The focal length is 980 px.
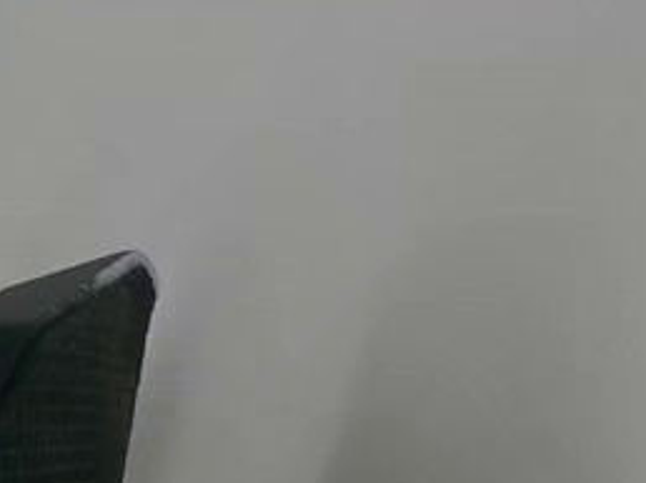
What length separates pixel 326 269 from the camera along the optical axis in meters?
0.15

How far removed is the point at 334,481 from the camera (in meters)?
0.13

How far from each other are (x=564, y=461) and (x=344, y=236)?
0.05 metres

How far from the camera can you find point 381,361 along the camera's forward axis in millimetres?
137

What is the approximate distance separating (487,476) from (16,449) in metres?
0.07

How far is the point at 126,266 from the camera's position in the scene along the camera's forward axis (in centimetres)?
9.8

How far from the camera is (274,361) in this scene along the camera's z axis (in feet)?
0.45

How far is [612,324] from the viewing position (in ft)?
0.45

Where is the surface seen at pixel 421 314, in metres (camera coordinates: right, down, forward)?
(0.014, 0.010, 0.141)

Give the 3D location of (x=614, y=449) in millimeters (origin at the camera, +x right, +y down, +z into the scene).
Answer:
(39, 28, 128)

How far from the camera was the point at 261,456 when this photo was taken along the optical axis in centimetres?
13.0

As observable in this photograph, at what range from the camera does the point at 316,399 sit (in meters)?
0.14

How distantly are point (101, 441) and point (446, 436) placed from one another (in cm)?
5.7

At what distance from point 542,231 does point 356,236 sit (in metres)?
0.03

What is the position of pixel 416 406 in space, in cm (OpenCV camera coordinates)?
(1.3, 2.2, 13.4)

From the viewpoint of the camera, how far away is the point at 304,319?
14.1cm
